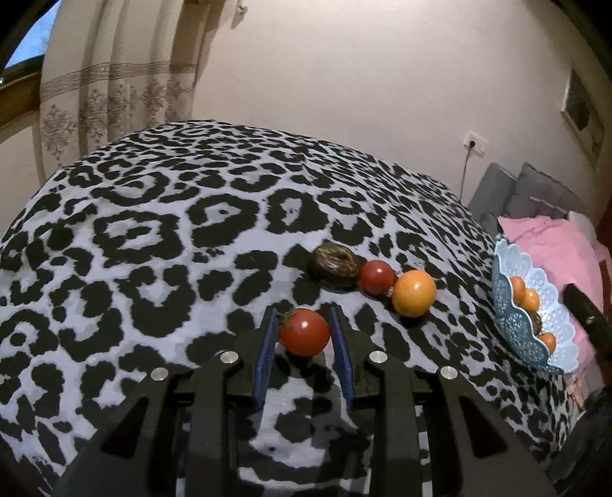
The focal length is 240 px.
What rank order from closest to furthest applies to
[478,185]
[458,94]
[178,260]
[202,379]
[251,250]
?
[202,379]
[178,260]
[251,250]
[458,94]
[478,185]

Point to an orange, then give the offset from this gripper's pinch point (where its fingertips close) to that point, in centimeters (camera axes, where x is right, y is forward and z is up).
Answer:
[414,293], offset (8.6, 3.4, 0.3)

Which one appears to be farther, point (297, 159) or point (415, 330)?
point (297, 159)

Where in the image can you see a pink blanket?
(551,237)

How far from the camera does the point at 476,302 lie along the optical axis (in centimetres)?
21.5

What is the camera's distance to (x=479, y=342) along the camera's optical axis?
17.3cm

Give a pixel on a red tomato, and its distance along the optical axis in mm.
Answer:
[304,332], 109 mm

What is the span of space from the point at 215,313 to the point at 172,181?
172 mm

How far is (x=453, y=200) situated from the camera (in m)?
0.446

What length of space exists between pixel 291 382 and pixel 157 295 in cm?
10.4

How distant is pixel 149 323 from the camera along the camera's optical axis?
0.121 metres

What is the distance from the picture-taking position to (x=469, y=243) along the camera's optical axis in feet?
1.026

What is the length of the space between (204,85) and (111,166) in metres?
1.013

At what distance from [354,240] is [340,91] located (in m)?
1.005

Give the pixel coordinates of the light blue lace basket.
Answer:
(513, 325)

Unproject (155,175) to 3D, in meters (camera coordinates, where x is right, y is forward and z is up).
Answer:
(-0.173, 0.226, 0.090)

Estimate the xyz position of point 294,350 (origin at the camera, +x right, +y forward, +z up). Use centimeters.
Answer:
(-0.4, 11.1, -4.9)

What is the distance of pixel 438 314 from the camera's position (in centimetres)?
18.8

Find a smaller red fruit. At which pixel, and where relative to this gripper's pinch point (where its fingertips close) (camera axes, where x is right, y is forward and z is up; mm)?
(376, 276), offset (58, 50, 16)

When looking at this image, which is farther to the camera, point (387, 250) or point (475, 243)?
point (475, 243)

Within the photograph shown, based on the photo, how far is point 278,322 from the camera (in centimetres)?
11.4

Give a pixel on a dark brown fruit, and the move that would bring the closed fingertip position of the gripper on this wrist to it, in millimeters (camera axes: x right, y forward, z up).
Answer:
[334, 264], offset (24, 47, 26)

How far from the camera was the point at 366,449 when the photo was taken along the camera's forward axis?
97 mm
